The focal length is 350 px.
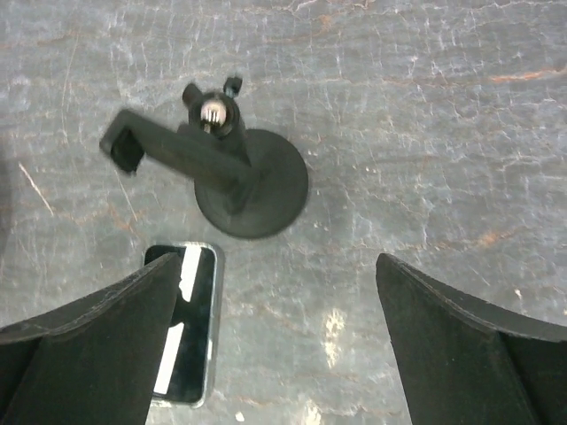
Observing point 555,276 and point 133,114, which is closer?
point 133,114

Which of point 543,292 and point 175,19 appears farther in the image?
point 175,19

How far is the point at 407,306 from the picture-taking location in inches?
4.44

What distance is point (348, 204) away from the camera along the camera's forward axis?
13.58 inches

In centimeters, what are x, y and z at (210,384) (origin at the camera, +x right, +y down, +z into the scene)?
(-6.8, 16.2, 32.6)

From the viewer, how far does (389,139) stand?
353mm

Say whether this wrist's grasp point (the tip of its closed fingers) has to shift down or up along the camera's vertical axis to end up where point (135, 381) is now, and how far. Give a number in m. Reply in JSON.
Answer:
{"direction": "down", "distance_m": 0.030}

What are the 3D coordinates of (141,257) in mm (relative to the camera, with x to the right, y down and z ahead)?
(-141, 44, 345)

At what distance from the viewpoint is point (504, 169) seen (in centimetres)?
34.4

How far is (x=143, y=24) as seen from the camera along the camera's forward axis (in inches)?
15.03

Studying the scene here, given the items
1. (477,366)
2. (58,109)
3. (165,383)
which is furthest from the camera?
(58,109)

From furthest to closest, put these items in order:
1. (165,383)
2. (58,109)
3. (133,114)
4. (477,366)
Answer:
(58,109), (165,383), (133,114), (477,366)

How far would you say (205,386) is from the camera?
0.322 metres

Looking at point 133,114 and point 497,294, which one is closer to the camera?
point 133,114

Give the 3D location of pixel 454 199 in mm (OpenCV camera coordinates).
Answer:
(171, -13, 342)

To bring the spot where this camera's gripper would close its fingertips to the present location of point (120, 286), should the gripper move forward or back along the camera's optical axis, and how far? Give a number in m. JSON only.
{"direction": "back", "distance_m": 0.044}

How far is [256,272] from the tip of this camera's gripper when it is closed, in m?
0.195

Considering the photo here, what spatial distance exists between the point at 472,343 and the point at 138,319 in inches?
3.60

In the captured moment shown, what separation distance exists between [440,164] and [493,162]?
52 millimetres

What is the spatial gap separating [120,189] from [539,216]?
0.421 m

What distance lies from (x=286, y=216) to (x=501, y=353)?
27.2cm

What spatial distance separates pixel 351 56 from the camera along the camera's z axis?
0.367 m

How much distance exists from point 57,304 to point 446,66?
46.7cm

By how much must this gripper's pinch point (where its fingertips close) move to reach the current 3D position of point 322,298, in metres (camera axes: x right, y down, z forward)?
(0.040, 0.062, 0.184)

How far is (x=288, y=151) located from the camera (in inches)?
13.44

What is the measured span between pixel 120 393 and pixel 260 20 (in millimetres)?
385

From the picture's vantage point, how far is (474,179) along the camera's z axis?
13.53 inches
